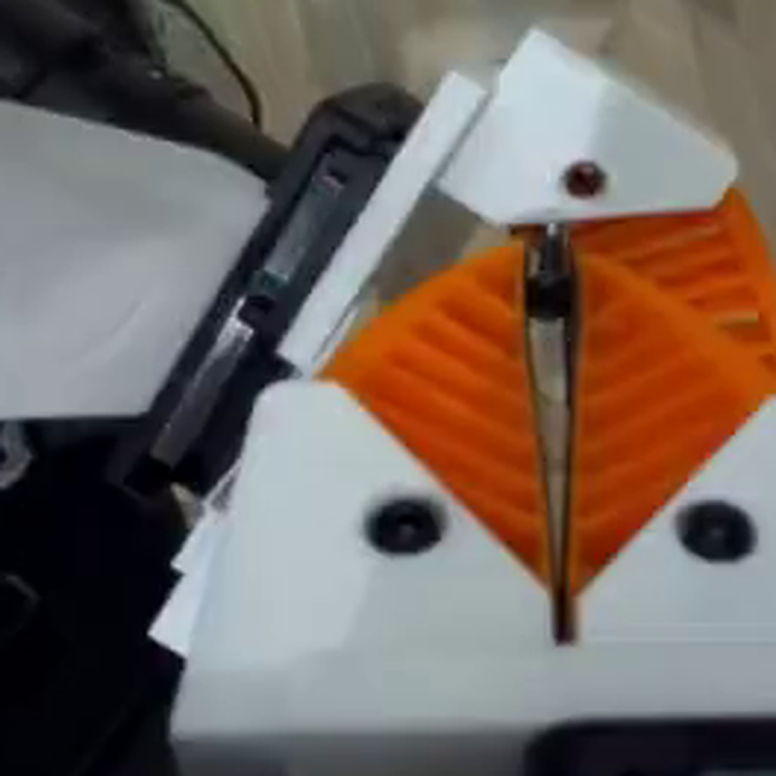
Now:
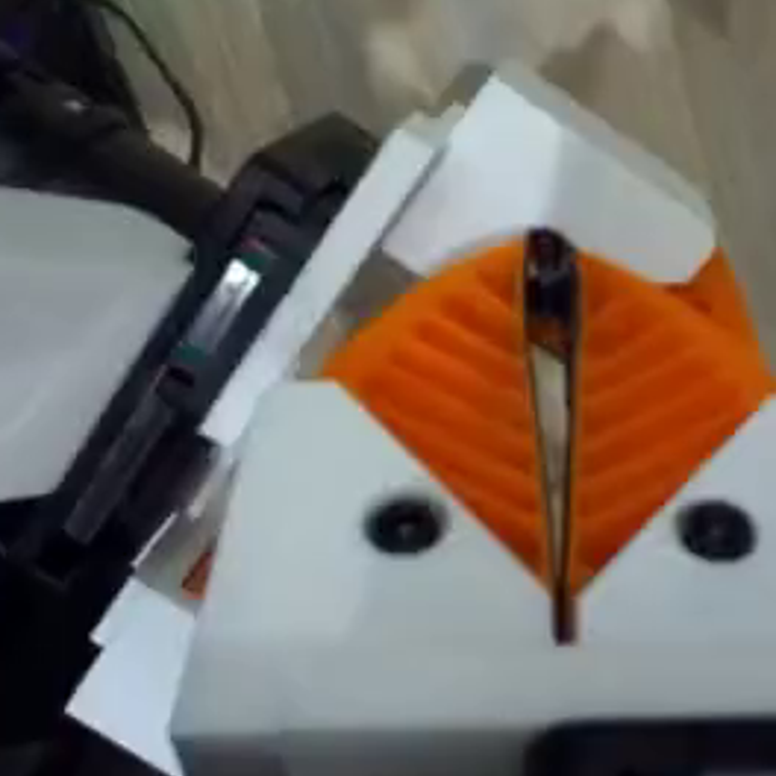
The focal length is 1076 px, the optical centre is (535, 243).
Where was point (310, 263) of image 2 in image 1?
[372, 200]
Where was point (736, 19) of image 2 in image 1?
[746, 10]
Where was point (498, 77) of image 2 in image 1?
[538, 29]
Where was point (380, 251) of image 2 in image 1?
[437, 186]
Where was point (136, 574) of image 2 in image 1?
[208, 511]
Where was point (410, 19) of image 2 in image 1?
[441, 22]
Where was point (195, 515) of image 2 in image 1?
hidden
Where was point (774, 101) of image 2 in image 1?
out of view
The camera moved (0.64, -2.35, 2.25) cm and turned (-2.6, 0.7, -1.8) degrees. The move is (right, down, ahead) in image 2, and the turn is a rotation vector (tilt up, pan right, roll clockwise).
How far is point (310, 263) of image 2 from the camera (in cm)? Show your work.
Match in image 1: (372, 200)
Lens distortion: small
With the camera's turn undone = (372, 200) rotated by (2.6, -0.7, 1.8) degrees = (360, 146)
Disparity in y = 146 − 263 = -117 px
Pixels from centre = 146 − 243 = -97 px
Depth = (focal length × move down − pixels from centre × move ahead) / disparity = (1076 × (-2.35) − (-97) × 2.25) / (-117) = (-2528.6 − (-218.25)) / (-117) = -2310.35 / (-117) = 19.7 cm
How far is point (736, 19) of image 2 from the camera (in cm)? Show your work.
Match in image 1: (746, 10)
Lens distortion: small
With the camera's turn undone = (746, 10) rotated by (2.6, -0.7, 1.8) degrees = (743, -34)
Disparity in y = -34 − 19 = -53 px
Pixels from centre = -34 − 243 = -277 px
Depth = (focal length × move down − pixels from centre × move ahead) / disparity = (1076 × (-2.35) − (-277) × 2.25) / (-53) = (-2528.6 − (-623.25)) / (-53) = -1905.35 / (-53) = 35.9 cm
